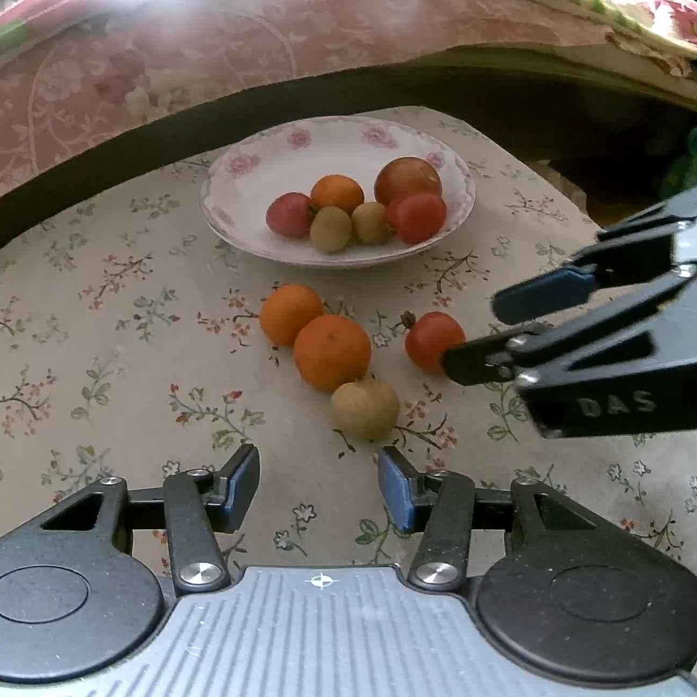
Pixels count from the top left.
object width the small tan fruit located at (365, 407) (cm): 3.0
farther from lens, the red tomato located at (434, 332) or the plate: plate
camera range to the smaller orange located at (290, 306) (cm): 19.2
